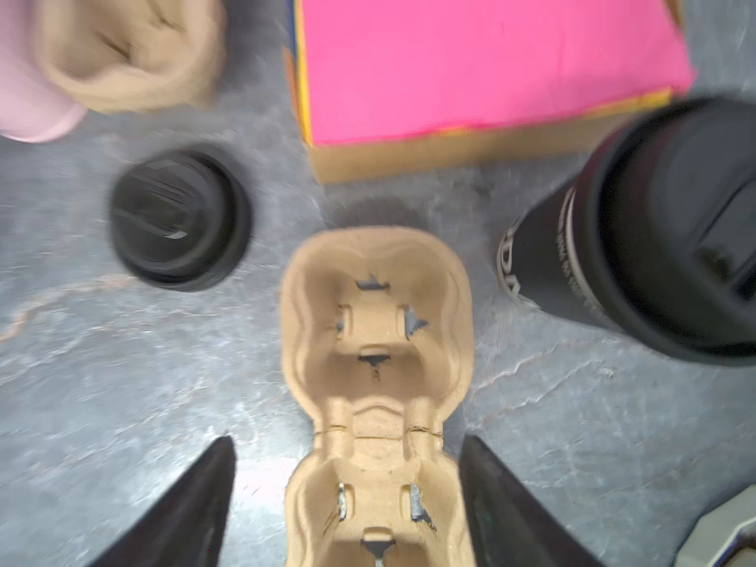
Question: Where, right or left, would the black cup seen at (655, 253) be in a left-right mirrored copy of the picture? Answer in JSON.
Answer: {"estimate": "left"}

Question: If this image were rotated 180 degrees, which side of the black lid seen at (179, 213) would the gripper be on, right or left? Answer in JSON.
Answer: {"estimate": "left"}

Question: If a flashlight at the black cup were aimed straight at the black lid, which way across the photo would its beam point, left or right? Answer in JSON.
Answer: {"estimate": "left"}

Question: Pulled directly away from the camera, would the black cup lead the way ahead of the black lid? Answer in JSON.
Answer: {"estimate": "no"}

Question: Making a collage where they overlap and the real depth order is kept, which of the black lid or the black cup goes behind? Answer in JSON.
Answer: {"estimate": "the black lid"}

